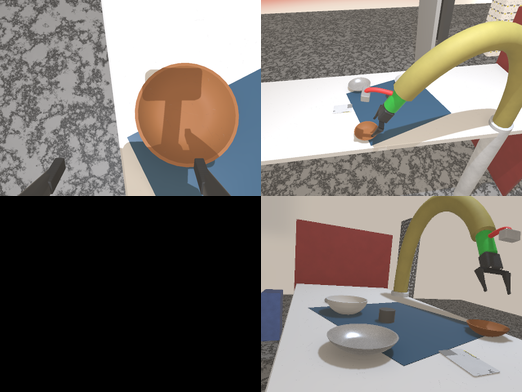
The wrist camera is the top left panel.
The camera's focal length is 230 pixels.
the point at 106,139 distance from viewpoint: 93.7 centimeters
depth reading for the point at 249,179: 21.7 centimeters
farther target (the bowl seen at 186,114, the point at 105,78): the point at 105,78
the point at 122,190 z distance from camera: 90.0 centimeters
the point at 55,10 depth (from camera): 104.9 centimeters
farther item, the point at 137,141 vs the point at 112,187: the point at 112,187
